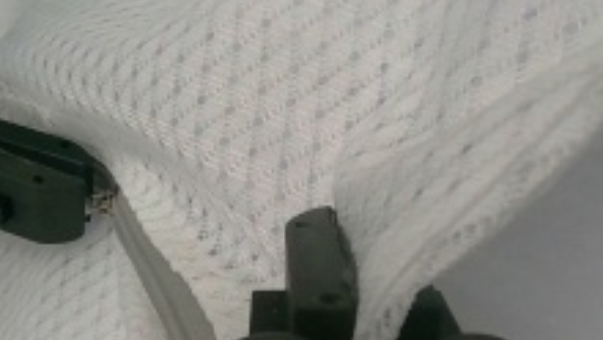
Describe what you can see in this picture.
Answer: A white fabric with a pattern of small holes fills most of the view, with folds running through it. Dark gripper parts are at the left and bottom, close against the fabric. A plain grey area shows at the lower right.
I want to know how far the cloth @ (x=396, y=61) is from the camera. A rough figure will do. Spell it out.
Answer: Fifteen centimetres
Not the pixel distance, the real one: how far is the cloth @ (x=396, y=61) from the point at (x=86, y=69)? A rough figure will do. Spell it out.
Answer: Ten centimetres
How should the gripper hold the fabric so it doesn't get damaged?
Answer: Pinch gently, without snagging the holes.
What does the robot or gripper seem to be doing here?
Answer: It seems to be gripping or handling a piece of white fabric.
